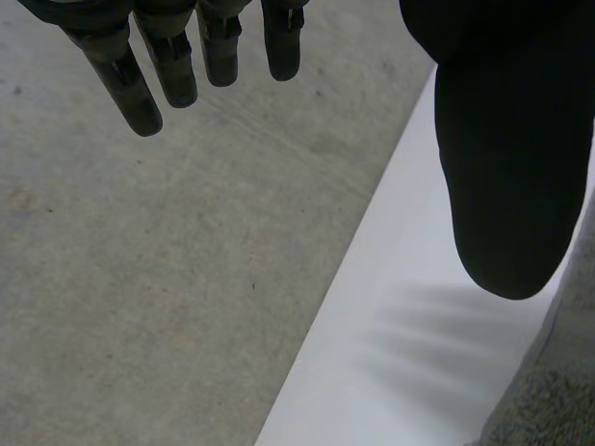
Of point (386, 53) and point (253, 330), is the latter farther from the camera? Write 1 for yes and 0 for no.
0
Estimate the camera's range to point (486, 369). In m, please.
Approx. 0.234 m.
Let me know the depth of point (258, 105). In m, please.
Approx. 0.564 m.
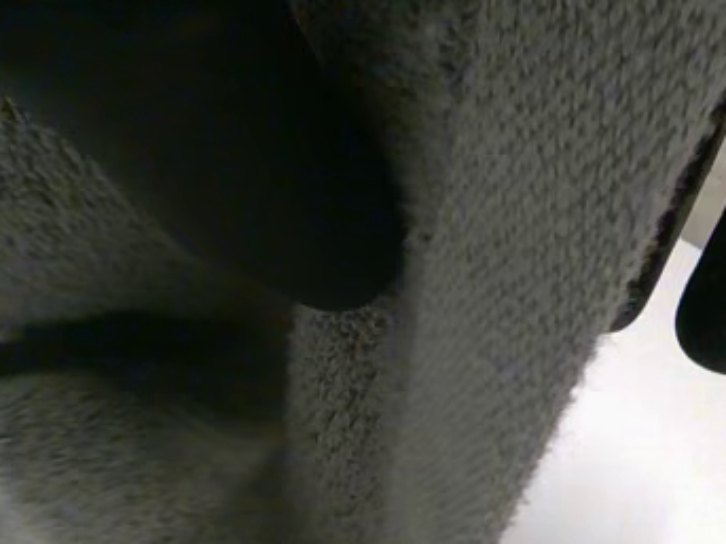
Of point (650, 483) and point (710, 212), is the latter farther from the camera? Write 1 for yes and 0 for no.
1
Estimate the camera's range to point (655, 382). In m, please.
Approx. 0.394 m.
Let me know the depth of point (570, 500). In m, please.
Approx. 0.299 m.
